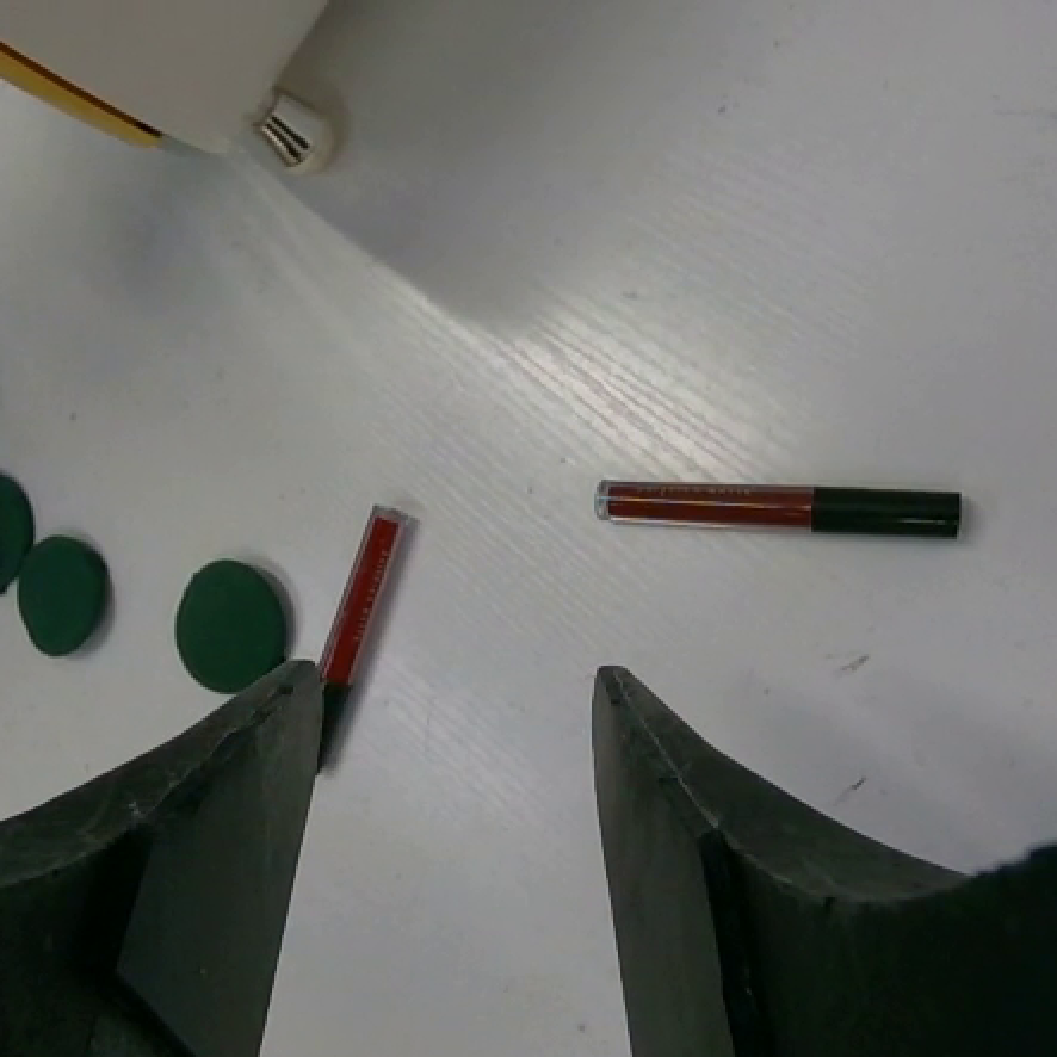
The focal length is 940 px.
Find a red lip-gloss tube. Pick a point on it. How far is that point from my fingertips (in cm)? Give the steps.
Where the fingertips would meet: pixel (451, 686), depth ~ 14.9 cm
Red lip-gloss tube: pixel (640, 502), depth ~ 29.3 cm
Ahead = object depth - fingertip depth = 29.3 - 14.9 = 14.4 cm
Right of the fingertips ~ 5.3 cm
Down from the fingertips ~ -3.9 cm
Total distance = sqrt(ahead**2 + right**2 + down**2) = sqrt(14.4**2 + 5.3**2 + (-3.9)**2) = 15.8 cm
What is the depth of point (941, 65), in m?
0.262
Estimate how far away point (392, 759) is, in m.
0.341
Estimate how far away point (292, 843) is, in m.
0.131
